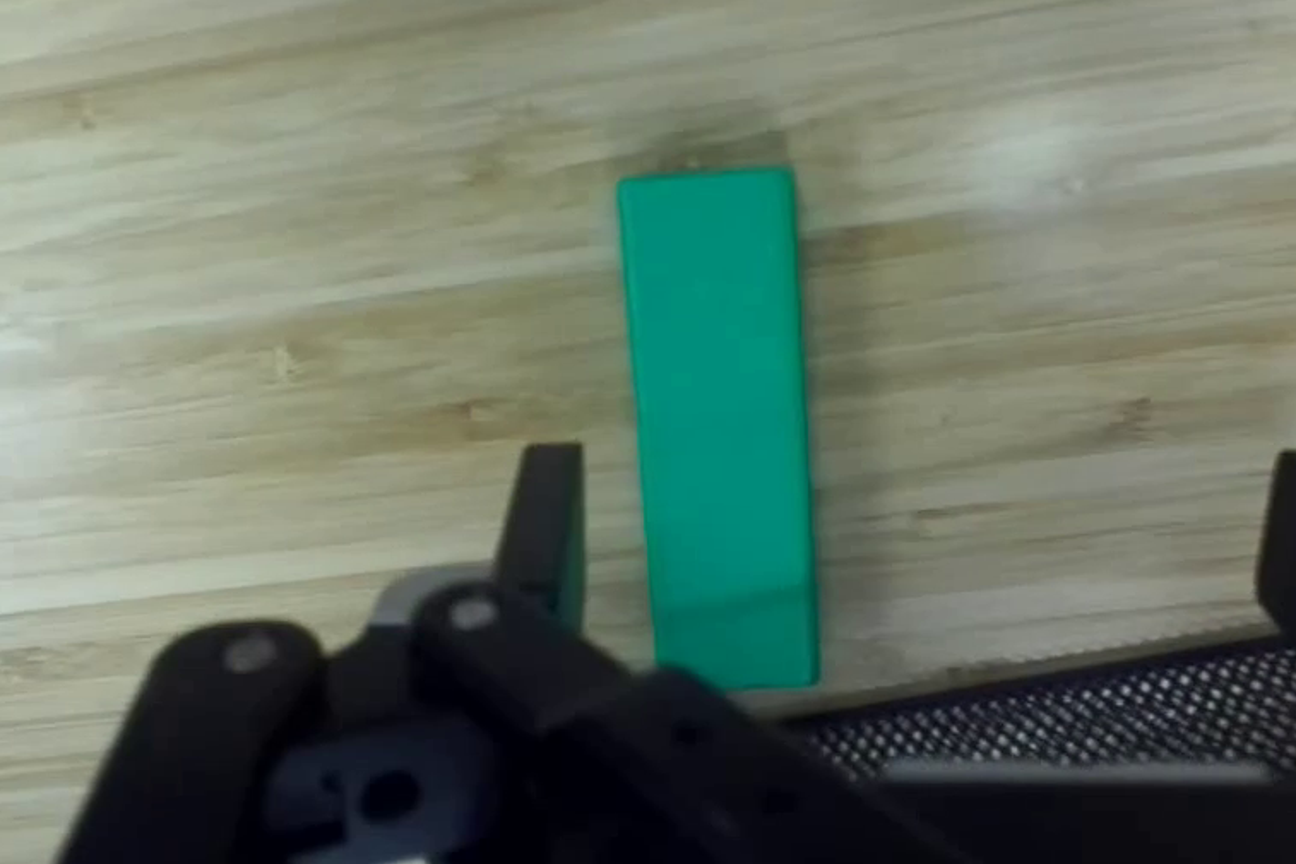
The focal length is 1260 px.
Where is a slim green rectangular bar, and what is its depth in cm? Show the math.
Position in the image: (709, 223)
Opposite edges: (638, 435), (807, 426)
Apparent span = sqrt((807 - 638)**2 + (435 - 426)**2) = 169 px
True span ~ 2.8 cm
Distance from the camera = focal length * true span / apparent span = 1260 * 2.8 / 169 = 20.9 cm
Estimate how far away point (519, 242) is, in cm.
22.2
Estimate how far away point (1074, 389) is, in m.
0.218
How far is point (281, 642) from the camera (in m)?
0.109
